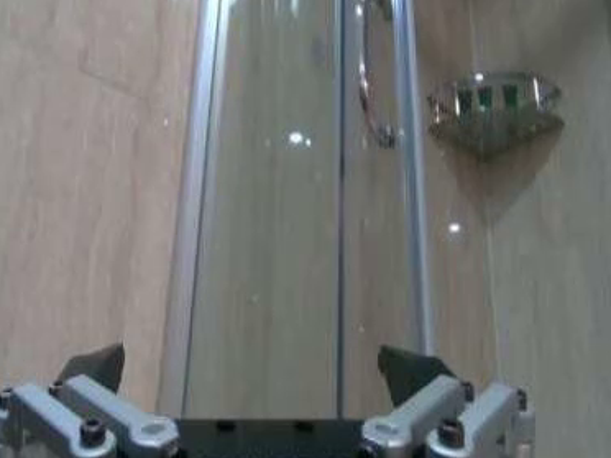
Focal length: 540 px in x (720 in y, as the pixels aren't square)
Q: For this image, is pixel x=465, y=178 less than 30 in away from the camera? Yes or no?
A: no
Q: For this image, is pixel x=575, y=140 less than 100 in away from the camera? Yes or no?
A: yes
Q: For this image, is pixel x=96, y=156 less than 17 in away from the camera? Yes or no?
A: no
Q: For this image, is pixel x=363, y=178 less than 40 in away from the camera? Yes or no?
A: yes
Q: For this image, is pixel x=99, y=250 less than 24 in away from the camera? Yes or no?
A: no
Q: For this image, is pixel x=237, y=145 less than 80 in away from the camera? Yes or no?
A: yes
